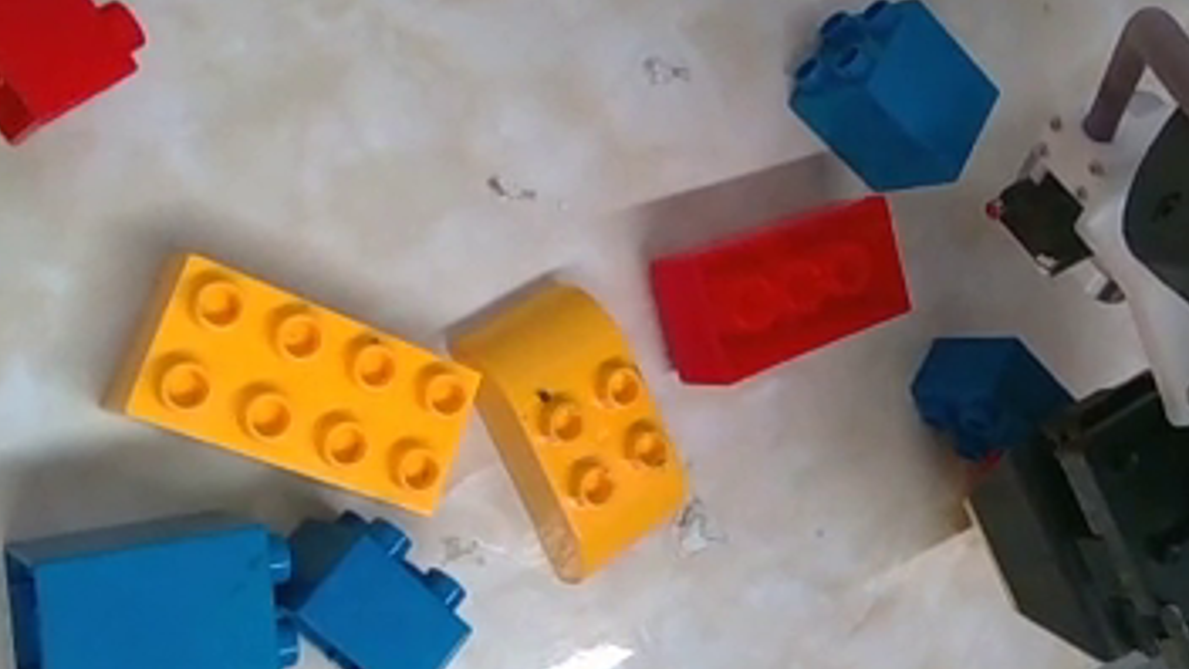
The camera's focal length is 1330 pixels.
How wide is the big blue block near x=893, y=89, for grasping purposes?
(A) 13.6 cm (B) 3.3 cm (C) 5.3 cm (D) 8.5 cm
(C) 5.3 cm
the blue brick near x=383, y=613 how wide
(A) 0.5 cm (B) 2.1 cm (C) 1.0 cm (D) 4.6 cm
(B) 2.1 cm
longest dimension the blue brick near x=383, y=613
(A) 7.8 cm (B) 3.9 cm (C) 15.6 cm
(B) 3.9 cm
